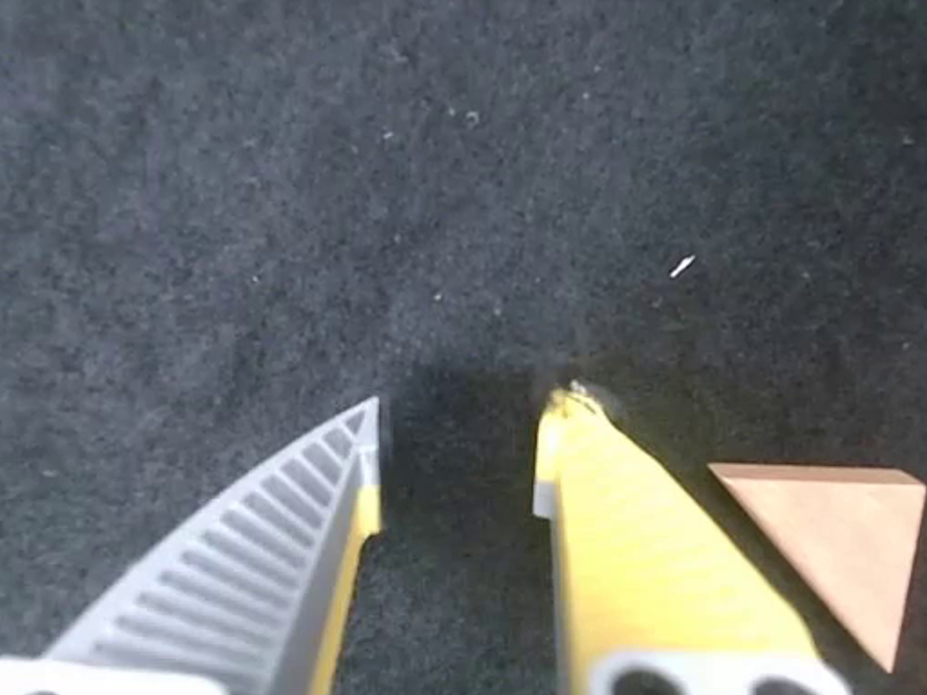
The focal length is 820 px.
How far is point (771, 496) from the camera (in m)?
0.133
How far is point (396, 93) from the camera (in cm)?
12.2
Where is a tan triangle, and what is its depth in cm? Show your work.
Location: (844, 523)
Opposite edges: (798, 569), (908, 474)
Apparent size = √((908 − 798)² + (569 − 474)²) = 145 px
Physical size ≈ 2.4 cm
Depth = focal length × physical size / apparent size = 820 × 2.4 / 145 = 13.6 cm
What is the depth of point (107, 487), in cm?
13.1
